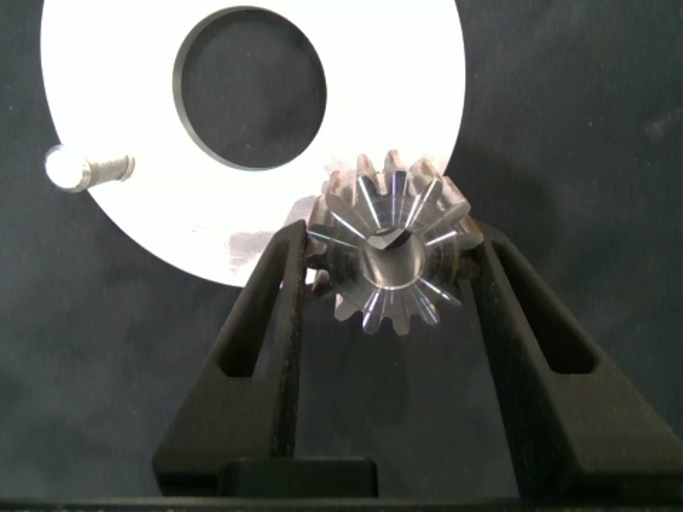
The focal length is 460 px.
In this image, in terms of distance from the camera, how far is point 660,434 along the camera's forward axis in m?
0.066

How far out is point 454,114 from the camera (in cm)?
14.8

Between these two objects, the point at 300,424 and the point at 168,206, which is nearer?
the point at 168,206

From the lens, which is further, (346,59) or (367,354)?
(367,354)

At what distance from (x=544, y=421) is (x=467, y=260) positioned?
44mm

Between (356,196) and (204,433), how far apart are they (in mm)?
65

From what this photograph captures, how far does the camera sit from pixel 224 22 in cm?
15.1

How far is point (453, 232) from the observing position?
0.341 feet

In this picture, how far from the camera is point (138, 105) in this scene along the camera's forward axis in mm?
155

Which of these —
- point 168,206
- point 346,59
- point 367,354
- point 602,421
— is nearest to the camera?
point 602,421

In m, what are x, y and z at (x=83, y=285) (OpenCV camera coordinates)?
(-0.106, 0.012, 0.189)

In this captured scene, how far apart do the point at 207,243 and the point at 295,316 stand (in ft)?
0.292

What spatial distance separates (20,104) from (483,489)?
24.4cm

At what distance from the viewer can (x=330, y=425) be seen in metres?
0.201

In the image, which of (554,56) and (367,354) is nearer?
(554,56)

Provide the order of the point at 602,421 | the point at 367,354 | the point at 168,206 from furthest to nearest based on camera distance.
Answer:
the point at 367,354 > the point at 168,206 > the point at 602,421

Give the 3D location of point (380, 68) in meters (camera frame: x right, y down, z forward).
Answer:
(0.012, -0.059, 0.144)

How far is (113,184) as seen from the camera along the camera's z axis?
16.5 cm

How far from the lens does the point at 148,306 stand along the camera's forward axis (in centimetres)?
18.9

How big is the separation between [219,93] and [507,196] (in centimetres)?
10.6

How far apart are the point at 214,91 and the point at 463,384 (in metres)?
0.147

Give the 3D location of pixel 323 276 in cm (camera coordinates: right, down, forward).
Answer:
(-0.4, 0.5, 11.7)

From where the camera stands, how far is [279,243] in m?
0.109
